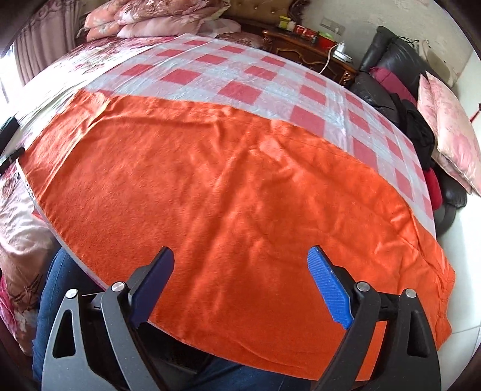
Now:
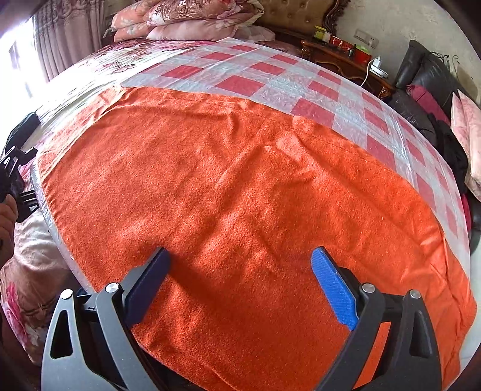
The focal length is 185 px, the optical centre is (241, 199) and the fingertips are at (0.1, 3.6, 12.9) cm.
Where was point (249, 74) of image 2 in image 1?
[196, 67]
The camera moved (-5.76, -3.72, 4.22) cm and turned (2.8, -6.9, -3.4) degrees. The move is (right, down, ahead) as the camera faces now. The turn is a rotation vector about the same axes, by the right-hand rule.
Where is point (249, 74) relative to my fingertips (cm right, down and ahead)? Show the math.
Match in image 1: (196, 67)
Lens distortion: too large to triangulate
Estimated depth ~ 24.8 cm
Right of the camera ~ 1.3 cm
Down from the camera ~ -20.1 cm
From the fingertips = (right, down, depth) - fingertips = (1.3, -20.1, 24.8) - (0.1, 3.6, 12.9) = (1.2, -23.7, 11.9) cm
Between the fingers? no
